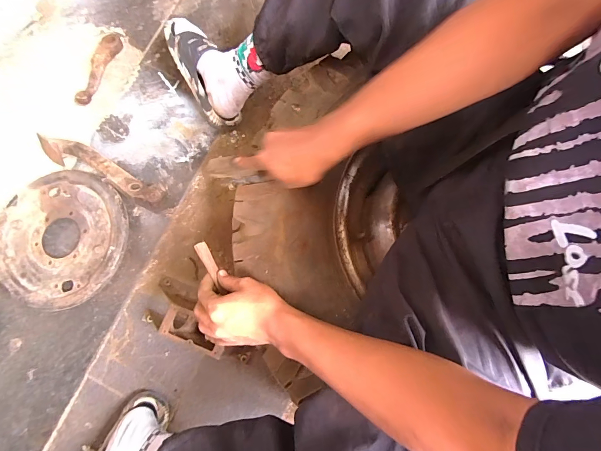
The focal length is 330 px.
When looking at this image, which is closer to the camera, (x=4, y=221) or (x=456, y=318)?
(x=456, y=318)

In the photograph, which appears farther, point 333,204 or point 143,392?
point 143,392

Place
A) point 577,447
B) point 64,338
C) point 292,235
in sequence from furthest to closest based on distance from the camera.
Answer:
1. point 64,338
2. point 292,235
3. point 577,447

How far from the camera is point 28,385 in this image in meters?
0.642

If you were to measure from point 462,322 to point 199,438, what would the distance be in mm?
393

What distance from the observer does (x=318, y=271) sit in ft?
1.641

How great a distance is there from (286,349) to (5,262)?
66.3 centimetres

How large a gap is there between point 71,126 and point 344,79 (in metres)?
0.649

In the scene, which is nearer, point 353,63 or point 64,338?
point 353,63

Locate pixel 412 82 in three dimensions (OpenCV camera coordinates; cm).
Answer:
(11.6, -14.8, 33.4)

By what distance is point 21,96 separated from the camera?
0.786 m

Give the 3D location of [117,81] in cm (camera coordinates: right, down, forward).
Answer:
(-44.9, -35.4, 80.6)

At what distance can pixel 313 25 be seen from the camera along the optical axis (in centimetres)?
50.5

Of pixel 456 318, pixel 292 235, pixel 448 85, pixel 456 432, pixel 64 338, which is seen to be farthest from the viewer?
pixel 64 338

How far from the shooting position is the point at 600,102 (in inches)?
8.81

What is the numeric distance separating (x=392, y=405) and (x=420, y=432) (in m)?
0.028

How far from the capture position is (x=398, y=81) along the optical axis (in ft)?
1.118

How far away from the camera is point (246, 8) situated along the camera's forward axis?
33.22 inches

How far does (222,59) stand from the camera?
0.666 meters

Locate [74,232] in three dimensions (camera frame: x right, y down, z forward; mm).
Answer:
(-488, 15, 710)

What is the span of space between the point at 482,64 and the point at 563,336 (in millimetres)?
256

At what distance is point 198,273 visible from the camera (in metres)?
0.690

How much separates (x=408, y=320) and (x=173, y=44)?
0.725m
